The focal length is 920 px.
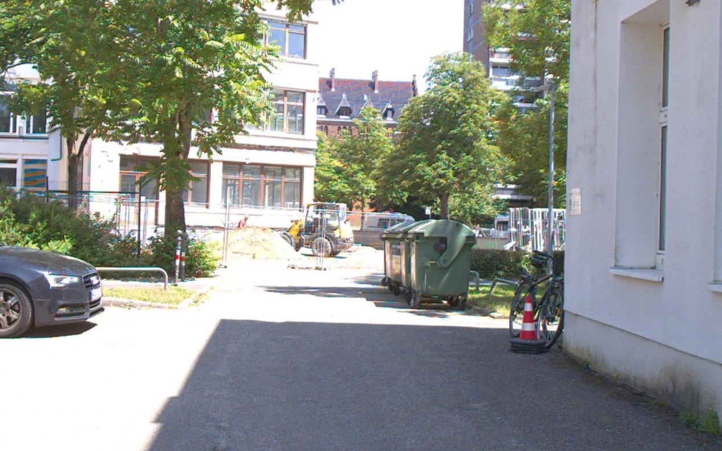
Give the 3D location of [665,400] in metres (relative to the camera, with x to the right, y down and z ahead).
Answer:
(2.51, 1.38, 7.85)

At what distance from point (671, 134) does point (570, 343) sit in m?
3.21

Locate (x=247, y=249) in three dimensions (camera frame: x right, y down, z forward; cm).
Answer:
(-504, 101, 4079)

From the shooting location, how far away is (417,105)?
6126 centimetres

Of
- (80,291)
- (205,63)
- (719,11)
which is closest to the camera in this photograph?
(719,11)

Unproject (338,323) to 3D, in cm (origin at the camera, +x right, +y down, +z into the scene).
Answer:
(-30, 127, 1268)

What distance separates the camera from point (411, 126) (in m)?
64.8

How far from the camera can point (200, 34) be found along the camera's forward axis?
1896cm

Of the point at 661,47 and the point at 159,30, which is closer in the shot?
the point at 661,47

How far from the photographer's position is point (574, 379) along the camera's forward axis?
28.7 feet

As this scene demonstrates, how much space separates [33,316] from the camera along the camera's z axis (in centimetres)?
1025

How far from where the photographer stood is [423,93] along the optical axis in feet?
201

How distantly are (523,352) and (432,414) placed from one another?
357cm

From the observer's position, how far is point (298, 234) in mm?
44669

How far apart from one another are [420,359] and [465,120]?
57.5 metres

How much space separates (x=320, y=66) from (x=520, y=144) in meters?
29.4

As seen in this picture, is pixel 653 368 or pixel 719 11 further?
pixel 653 368

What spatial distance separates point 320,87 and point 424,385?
153 ft

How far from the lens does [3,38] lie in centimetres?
2078

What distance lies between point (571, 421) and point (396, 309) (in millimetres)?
8163

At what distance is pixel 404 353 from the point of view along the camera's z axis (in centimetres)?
1021

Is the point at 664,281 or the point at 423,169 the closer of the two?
the point at 664,281

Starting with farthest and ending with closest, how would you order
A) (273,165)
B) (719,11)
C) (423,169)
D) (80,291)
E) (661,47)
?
(423,169), (273,165), (80,291), (661,47), (719,11)
